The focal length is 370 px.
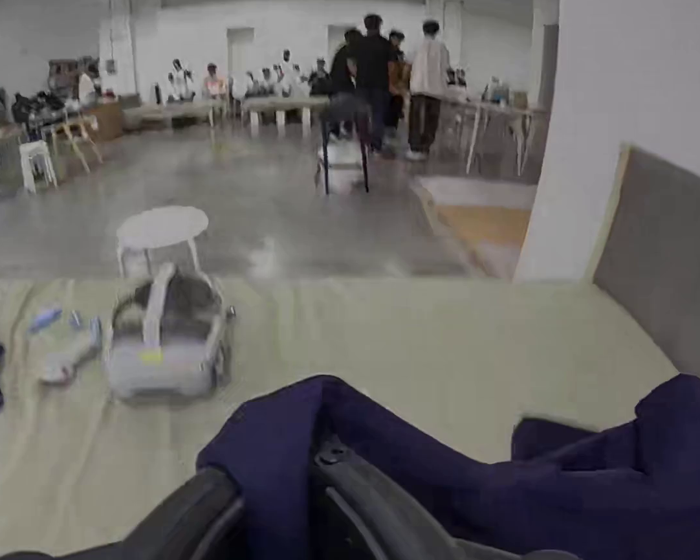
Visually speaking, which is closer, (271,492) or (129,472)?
(271,492)

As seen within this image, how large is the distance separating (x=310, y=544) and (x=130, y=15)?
24.850ft

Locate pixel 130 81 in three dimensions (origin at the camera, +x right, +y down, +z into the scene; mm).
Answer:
(-3736, -3564, 5074)

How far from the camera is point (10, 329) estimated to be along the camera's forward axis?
20.94 inches

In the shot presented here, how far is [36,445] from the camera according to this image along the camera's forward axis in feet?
1.143

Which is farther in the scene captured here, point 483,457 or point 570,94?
point 570,94

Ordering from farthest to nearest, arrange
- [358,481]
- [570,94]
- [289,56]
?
[289,56] > [570,94] > [358,481]

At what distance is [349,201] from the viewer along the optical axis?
9.419 ft

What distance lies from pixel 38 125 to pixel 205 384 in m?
4.974

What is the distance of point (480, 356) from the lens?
621 millimetres

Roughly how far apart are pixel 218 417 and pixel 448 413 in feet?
1.070

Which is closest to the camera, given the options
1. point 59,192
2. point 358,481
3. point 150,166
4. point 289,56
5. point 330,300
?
point 358,481

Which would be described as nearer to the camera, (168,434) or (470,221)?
(168,434)

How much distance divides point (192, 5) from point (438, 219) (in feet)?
19.050

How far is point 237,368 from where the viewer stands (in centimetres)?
54.7

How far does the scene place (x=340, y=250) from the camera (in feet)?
6.931

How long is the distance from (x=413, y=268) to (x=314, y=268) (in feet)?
1.763

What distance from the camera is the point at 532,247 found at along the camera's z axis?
4.227 feet

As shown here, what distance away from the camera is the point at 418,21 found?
5298 millimetres

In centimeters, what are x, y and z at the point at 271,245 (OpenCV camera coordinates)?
(-46.0, -20.7, 212.5)

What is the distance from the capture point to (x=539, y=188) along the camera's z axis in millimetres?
1234

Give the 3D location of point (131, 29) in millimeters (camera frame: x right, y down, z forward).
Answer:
(-3655, -4515, 4709)

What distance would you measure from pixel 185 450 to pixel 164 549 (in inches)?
16.80
